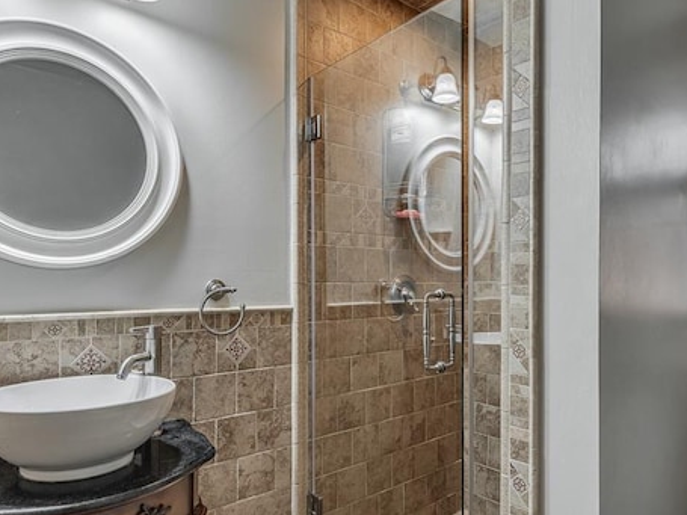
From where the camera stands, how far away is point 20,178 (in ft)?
4.92

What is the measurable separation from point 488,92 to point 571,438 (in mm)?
940

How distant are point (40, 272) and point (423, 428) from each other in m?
1.30

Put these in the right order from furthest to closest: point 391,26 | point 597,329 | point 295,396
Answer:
point 391,26 > point 295,396 > point 597,329

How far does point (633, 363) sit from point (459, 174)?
28.0 inches

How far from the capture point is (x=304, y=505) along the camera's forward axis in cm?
201

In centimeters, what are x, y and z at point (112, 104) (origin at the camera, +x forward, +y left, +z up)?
(166, 73, 48)

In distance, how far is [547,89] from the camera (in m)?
1.28

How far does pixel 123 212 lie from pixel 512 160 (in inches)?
46.6

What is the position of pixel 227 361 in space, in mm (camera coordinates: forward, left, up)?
(1844, 416, -375)

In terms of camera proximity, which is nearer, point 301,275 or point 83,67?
point 83,67

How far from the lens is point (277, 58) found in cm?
209

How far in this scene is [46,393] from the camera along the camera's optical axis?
138 cm

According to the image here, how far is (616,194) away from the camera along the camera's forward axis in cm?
125

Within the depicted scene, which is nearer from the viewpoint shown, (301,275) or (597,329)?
(597,329)

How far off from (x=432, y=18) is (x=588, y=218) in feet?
3.03

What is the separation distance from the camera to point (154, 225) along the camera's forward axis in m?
1.70

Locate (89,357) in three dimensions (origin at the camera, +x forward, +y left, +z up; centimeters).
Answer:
(154, 76, -30)

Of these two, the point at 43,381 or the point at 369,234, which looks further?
the point at 369,234

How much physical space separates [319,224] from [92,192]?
0.82m

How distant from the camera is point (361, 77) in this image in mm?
1940

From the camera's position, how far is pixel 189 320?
176 centimetres

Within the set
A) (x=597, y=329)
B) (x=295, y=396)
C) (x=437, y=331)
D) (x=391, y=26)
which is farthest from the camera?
(x=391, y=26)
